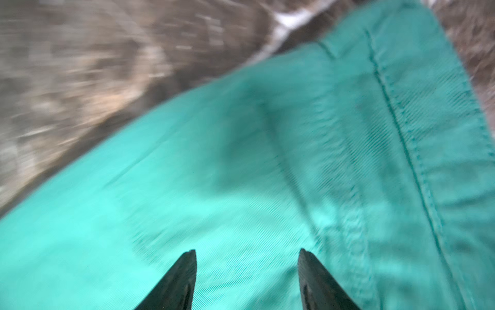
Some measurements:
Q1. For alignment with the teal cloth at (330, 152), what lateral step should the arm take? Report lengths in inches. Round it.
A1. Something like 2 inches right.

